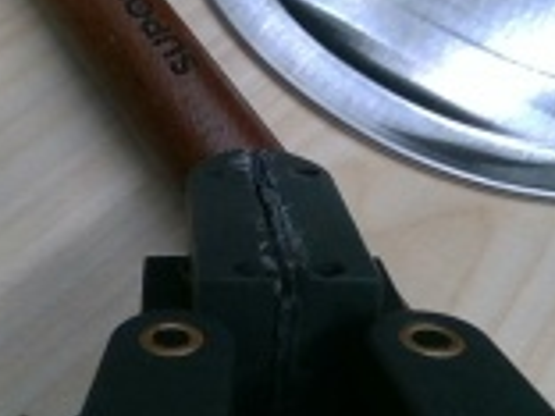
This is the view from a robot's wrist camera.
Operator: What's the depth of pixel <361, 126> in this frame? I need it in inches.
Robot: Approx. 5.5in.
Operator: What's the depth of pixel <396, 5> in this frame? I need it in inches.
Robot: Approx. 6.0in.
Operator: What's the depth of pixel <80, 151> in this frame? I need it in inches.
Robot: Approx. 5.1in.
